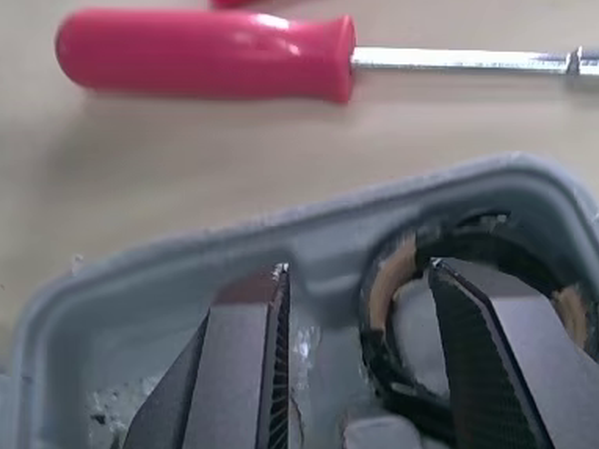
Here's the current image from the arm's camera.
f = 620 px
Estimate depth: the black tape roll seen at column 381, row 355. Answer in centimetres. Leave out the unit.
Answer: 12.1
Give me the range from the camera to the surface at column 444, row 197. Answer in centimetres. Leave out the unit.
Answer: 13.1
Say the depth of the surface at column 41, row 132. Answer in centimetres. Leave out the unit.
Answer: 20.2
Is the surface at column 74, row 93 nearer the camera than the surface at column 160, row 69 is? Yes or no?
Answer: No
